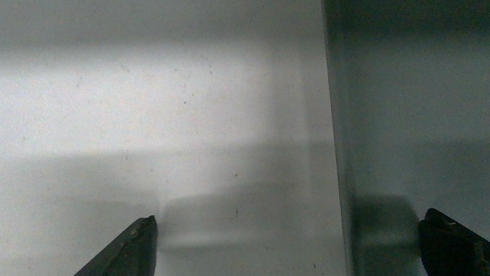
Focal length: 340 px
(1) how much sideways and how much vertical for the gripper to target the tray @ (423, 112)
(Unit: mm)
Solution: right 48 mm, then up 24 mm
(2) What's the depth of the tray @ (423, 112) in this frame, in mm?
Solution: 113 mm
